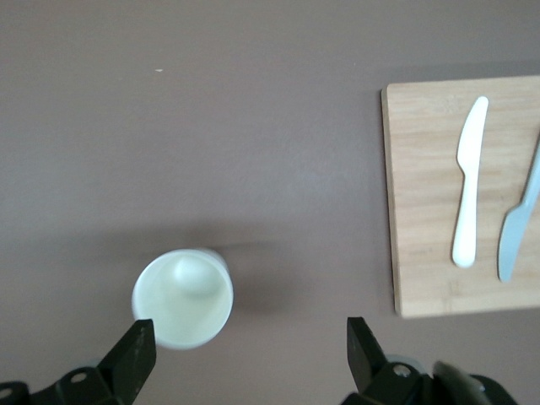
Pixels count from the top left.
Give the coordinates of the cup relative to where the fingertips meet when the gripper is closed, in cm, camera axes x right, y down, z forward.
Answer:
(-7.7, 2.5, 15.5)
